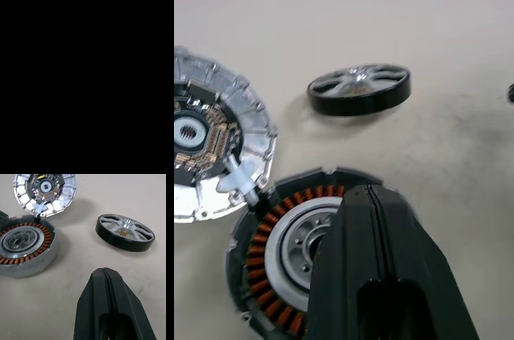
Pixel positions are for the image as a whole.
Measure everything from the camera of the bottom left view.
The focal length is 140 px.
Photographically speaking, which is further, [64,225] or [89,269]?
[64,225]

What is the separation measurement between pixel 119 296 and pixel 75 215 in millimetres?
207

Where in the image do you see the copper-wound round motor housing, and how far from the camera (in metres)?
(21, 248), 0.169 metres

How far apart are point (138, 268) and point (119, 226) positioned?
0.202 feet

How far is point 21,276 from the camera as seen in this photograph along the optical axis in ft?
0.564

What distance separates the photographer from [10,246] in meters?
0.170

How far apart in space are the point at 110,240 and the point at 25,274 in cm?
11.1

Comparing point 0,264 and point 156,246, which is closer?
point 0,264

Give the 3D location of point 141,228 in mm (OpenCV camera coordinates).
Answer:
(83, -39, 188)

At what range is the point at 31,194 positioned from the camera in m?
0.201

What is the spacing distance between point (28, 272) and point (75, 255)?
0.210 ft

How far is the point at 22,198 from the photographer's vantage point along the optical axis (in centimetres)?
20.0

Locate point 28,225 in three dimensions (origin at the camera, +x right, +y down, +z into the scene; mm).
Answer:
(-78, -45, 198)

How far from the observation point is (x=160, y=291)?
0.158 meters

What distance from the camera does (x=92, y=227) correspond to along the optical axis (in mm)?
226

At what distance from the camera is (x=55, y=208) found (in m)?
0.198

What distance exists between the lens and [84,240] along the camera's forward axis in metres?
0.209
